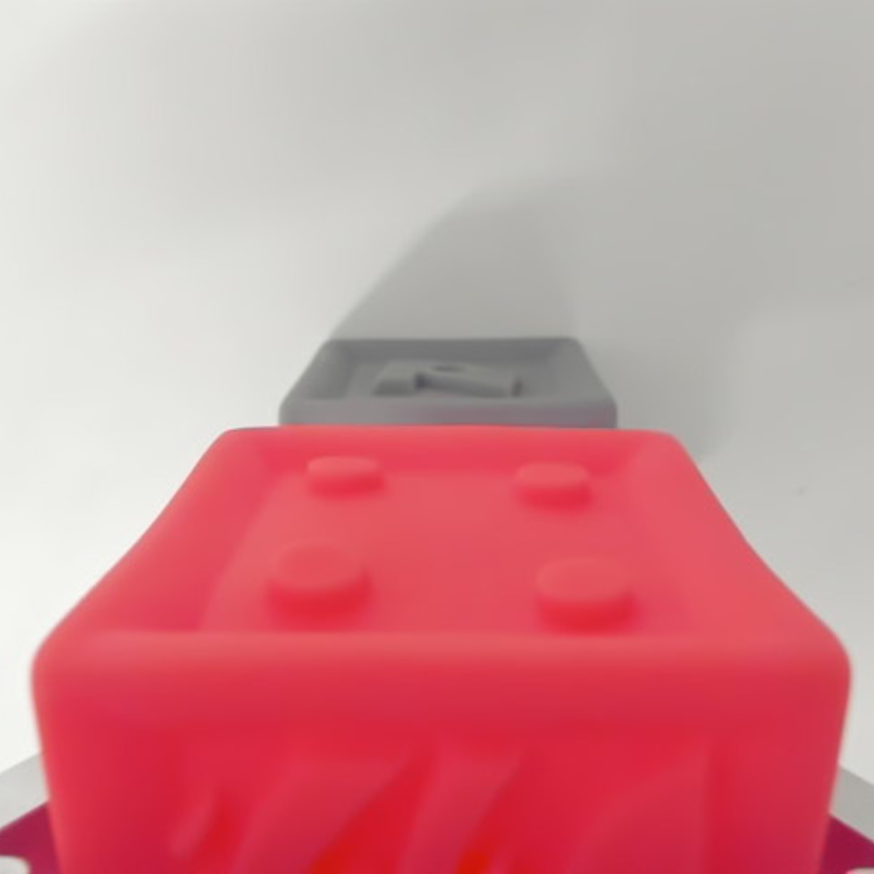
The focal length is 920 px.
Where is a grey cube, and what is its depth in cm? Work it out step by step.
Location: (521, 381)
Edges: (299, 378), (602, 382)
Apparent size = sqrt((602 - 299)**2 + (382 - 378)**2) = 303 px
True size ~ 5.4 cm
Distance = focal length * true size / apparent size = 920 * 5.4 / 303 = 16.4 cm
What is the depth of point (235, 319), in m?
0.195
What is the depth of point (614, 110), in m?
0.182
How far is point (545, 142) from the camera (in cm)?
18.4
